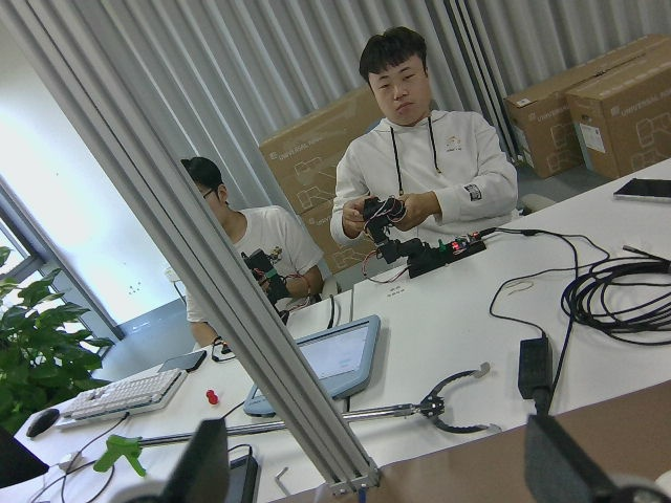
<question>I need to know: is point (288, 351) over 0.4 meters from the camera?</question>
<answer>Yes.</answer>
<question>How long would a straight line from point (331, 72) to point (430, 221) be? Round it. Tell me briefly.</question>
<answer>2.1 meters</answer>
<question>Which has the lower depth value, point (331, 72) or point (305, 327)? Tell me briefly.</question>
<answer>Should be point (305, 327).</answer>
<question>Taking 1 meter as the threshold, is point (430, 221) beyond it from the camera?</question>
<answer>Yes.</answer>
<question>Compare point (517, 304) with point (427, 116): which one is closer to the camera? Tell me briefly.</question>
<answer>Point (517, 304), I think.</answer>
